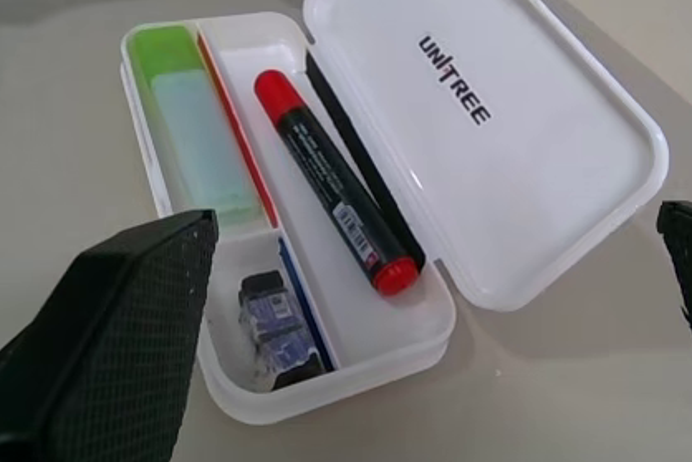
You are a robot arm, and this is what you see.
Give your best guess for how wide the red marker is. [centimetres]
1.6 centimetres

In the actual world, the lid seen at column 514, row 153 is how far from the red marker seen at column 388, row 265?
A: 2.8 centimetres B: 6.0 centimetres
B

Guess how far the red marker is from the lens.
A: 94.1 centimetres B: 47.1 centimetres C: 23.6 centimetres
C

